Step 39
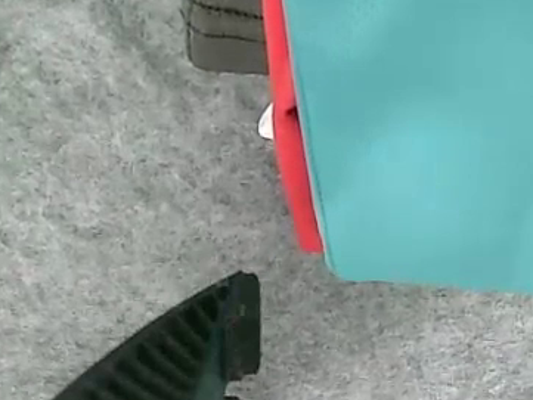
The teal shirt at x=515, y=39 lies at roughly 10.8 cm from the camera.
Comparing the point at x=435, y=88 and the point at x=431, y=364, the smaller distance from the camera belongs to the point at x=435, y=88.
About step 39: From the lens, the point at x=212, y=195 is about 20.8 cm away.
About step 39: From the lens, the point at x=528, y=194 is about 13.0 cm away.
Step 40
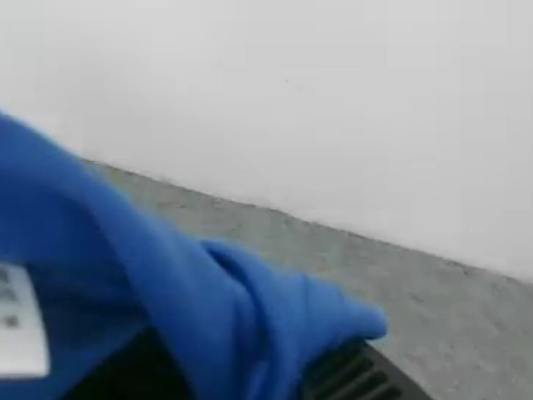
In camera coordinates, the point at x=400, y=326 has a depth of 56.6 cm.
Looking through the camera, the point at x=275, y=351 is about 10.8 cm away.
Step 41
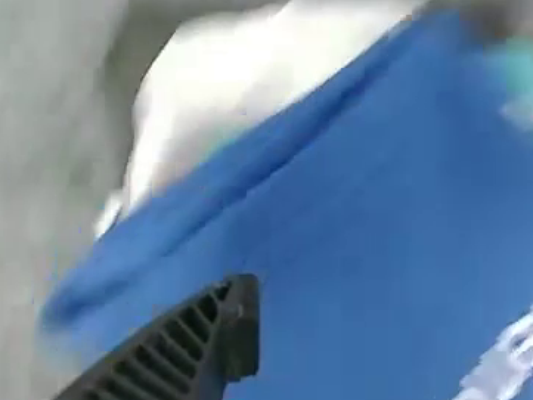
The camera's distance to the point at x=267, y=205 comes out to 19.3 cm.
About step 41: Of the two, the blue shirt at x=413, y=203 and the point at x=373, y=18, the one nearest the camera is the blue shirt at x=413, y=203.
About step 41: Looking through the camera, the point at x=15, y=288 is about 25.8 cm away.
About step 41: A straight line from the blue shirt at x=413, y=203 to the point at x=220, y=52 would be 8.6 cm long.
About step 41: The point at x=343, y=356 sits 19.3 cm from the camera.
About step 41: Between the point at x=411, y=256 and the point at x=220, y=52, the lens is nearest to the point at x=411, y=256.
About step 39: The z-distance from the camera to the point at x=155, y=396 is 9.7 cm.
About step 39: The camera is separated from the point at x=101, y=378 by 9.8 cm.
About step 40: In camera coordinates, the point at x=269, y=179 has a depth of 64.1 cm.
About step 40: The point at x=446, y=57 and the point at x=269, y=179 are 20.1 cm apart.
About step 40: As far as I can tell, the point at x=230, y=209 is 61.9 cm from the camera.
